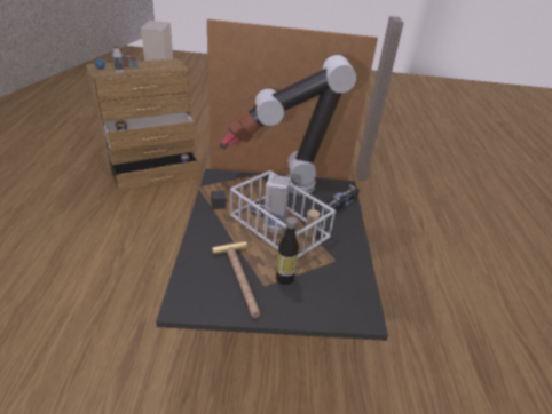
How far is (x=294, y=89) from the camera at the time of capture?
1.469 meters

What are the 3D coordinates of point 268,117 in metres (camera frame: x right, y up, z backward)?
(-0.026, 0.327, -1.512)

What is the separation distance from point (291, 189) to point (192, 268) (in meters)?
0.546

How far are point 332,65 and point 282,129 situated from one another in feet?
1.647

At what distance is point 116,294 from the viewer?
224.0cm

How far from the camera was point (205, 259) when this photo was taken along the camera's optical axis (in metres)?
1.347

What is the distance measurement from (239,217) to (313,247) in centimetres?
28.7

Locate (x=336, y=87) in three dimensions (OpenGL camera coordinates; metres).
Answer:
(0.207, 0.412, -1.421)

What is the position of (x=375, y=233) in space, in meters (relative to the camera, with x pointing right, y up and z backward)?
(0.675, -0.182, -2.799)

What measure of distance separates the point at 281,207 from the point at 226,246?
0.223 metres

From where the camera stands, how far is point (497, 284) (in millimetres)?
2491

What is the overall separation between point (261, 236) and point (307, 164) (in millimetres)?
354

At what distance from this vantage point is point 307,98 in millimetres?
1483

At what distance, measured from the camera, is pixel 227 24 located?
160.6cm

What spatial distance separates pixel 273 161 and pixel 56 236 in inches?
58.75

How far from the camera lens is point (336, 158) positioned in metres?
1.936

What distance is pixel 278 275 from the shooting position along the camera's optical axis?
4.144ft

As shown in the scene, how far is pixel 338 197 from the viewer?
1.612 meters
